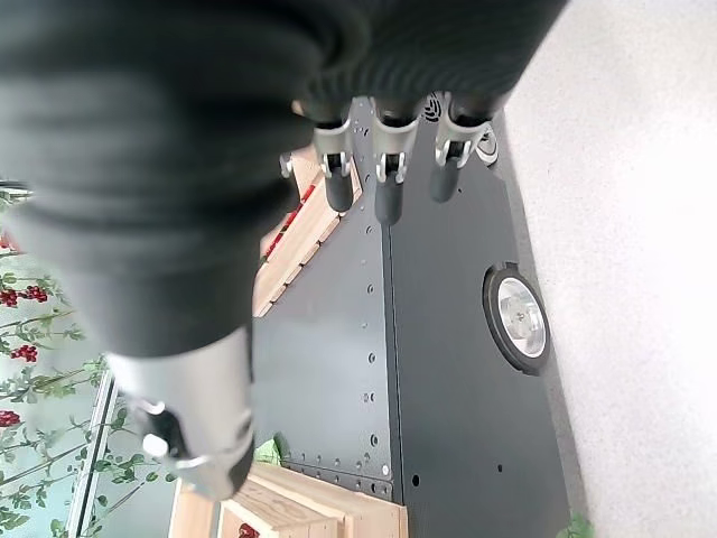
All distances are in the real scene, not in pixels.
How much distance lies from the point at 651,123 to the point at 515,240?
314 mm

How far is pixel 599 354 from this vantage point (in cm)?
66.5

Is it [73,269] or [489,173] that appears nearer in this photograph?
[73,269]

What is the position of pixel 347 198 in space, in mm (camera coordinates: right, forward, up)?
(3, 186, 46)

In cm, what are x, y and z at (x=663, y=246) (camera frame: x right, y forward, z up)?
(56.2, 62.1, 7.0)

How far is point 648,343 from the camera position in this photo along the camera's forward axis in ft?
2.006

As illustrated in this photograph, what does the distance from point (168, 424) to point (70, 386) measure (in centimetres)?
114.6

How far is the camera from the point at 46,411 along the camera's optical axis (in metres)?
0.912

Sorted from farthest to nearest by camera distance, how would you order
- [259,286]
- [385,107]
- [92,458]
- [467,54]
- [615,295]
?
[92,458]
[615,295]
[259,286]
[385,107]
[467,54]

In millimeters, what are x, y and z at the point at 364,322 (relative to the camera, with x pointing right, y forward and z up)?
(26, 407, -42)

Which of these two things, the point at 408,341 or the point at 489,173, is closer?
the point at 408,341

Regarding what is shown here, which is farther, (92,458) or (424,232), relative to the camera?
(92,458)

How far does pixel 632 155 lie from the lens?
689mm

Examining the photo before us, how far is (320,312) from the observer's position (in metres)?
0.495

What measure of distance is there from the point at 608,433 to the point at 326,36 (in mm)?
802

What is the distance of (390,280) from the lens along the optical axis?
408 millimetres

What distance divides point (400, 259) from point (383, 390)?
0.162m

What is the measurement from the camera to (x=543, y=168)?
82.9cm

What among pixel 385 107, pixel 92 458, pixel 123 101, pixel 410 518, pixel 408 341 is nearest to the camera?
pixel 123 101

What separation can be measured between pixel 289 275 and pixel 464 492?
38.8 cm

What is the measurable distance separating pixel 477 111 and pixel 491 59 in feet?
0.157

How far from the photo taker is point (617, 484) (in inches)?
23.79

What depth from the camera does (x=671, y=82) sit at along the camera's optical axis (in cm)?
65.8
